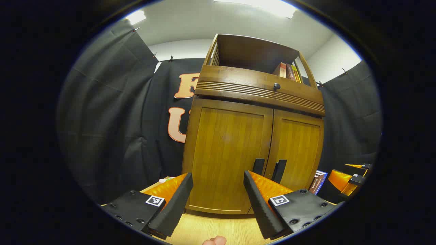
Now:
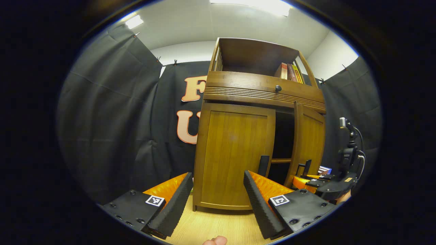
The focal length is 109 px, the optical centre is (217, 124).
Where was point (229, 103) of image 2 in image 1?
[222, 99]
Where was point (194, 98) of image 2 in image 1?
[188, 95]
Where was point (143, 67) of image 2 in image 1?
[138, 62]
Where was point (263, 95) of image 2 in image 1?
[260, 93]
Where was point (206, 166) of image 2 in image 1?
[195, 167]
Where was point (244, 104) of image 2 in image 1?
[239, 102]
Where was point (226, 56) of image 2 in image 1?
[223, 53]
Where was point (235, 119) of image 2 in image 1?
[229, 117]
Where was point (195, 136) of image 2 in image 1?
[185, 135]
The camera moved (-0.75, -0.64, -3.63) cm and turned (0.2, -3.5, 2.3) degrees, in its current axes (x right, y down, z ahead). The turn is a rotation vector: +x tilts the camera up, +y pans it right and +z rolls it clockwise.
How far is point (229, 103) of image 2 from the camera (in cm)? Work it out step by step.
In image 1: (222, 99)
Lens distortion: small
Without the rotation = (222, 99) rotated by (-0.2, 3.5, -2.3) degrees = (228, 99)
Disparity in y = 99 - 103 = -4 px, too small to triangulate
Estimated depth ~ 40.8 cm
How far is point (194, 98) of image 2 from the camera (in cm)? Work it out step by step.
In image 1: (188, 95)
Lens distortion: too large to triangulate
Estimated depth ~ 93.2 cm
